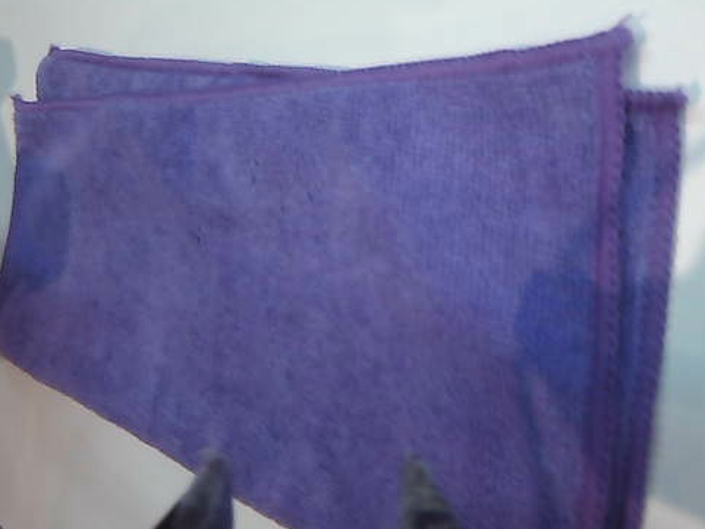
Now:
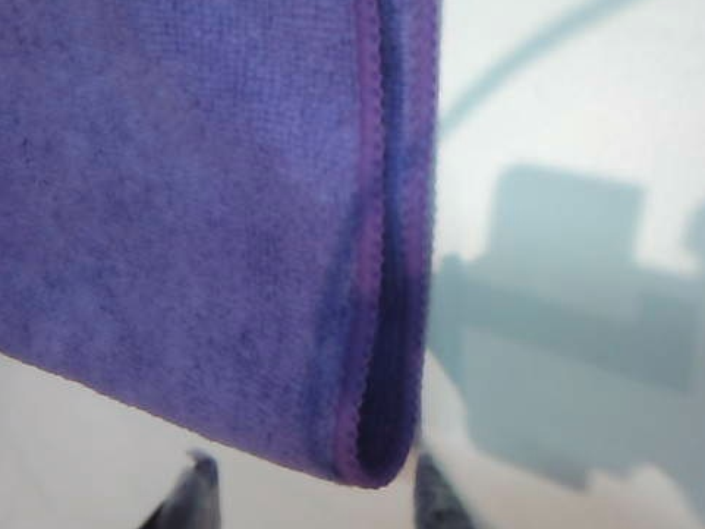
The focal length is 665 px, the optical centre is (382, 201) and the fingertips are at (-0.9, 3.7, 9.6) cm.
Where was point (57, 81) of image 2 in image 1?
[309, 266]
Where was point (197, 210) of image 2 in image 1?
[423, 395]
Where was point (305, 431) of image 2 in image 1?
out of view
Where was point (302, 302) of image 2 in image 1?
[524, 502]
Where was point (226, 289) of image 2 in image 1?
[445, 473]
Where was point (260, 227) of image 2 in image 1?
[484, 424]
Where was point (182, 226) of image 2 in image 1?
[407, 407]
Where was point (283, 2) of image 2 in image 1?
[526, 238]
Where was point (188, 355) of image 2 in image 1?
[401, 528]
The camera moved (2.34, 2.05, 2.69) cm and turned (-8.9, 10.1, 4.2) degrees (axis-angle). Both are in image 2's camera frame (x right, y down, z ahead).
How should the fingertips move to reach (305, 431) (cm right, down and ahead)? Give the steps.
In image 1: out of view, so can't triangulate
Depth: about 14.5 cm
Right of the camera = (x - centre x) * depth / focal length = (305 - 382) * 14.5 / 665 = -1.7 cm
Down from the camera = (y - centre y) * depth / focal length = (431 - 201) * 14.5 / 665 = 5.0 cm
From the fingertips = (right, down, depth) - fingertips = (-1.7, 5.0, 14.5) - (-0.9, 3.7, 9.6) = (-0.8, 1.3, 4.9) cm
Would the fingertips close on that exact spot? no
